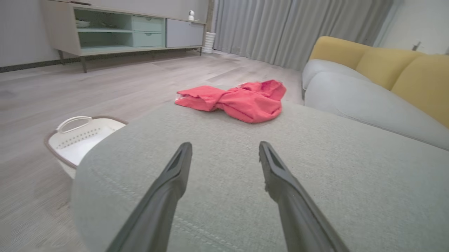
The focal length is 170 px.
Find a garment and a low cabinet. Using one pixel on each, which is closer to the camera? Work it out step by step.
Garment: at (238, 99), depth ≈ 33.6 cm
Low cabinet: at (122, 29), depth ≈ 159.1 cm
Depths: 33.6 < 159.1
Closer: garment
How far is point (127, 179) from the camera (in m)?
0.22
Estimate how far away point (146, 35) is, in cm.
180.2
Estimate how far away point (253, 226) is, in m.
0.19
